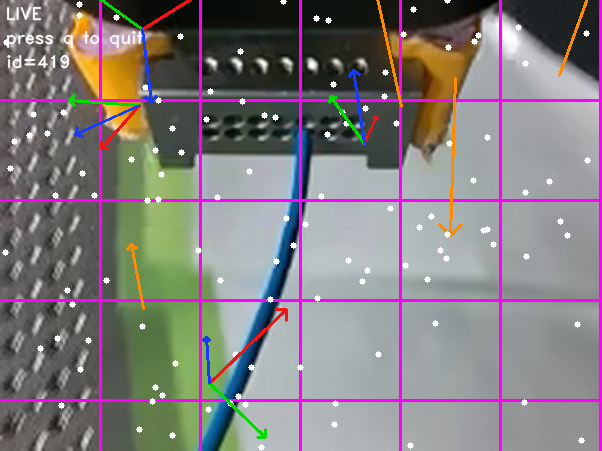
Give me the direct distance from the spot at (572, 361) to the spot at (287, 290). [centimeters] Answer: 18.5
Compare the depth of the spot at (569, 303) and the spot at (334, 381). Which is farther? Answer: spot at (569, 303)
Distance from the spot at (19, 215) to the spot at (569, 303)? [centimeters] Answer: 34.2
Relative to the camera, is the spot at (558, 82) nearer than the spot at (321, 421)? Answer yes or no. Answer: No.
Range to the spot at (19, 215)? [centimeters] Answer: 41.3
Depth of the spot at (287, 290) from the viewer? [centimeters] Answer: 44.3
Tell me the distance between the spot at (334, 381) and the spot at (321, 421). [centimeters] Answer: 2.4
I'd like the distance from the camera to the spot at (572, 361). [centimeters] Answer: 48.5
